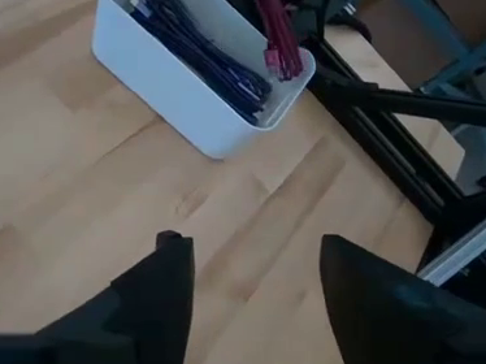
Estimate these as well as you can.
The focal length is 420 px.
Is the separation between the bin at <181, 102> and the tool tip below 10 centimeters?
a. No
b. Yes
a. No

